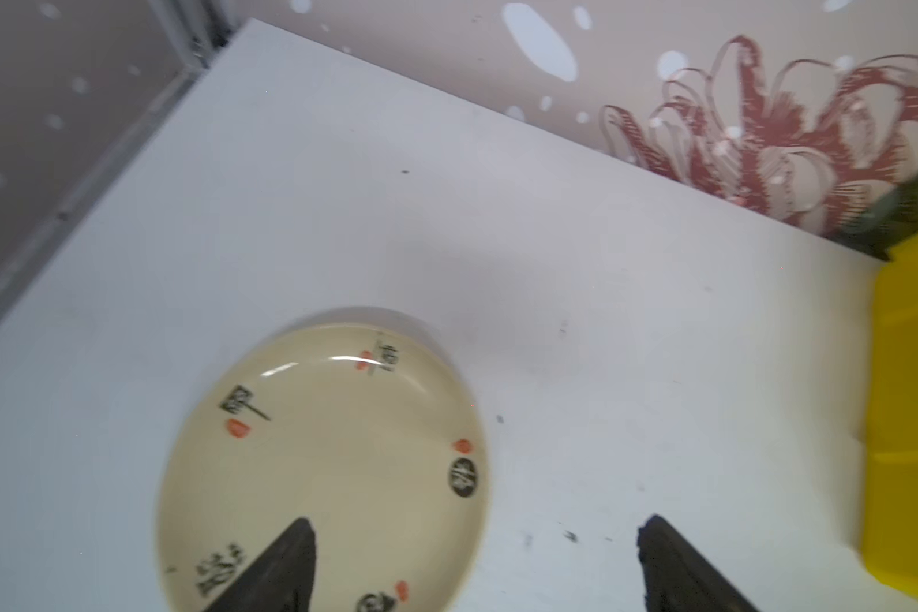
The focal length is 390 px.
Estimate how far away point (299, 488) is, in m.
0.196
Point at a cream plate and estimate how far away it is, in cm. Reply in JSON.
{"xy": [334, 431], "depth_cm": 20.8}
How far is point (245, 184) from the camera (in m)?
0.255
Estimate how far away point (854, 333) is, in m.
0.286
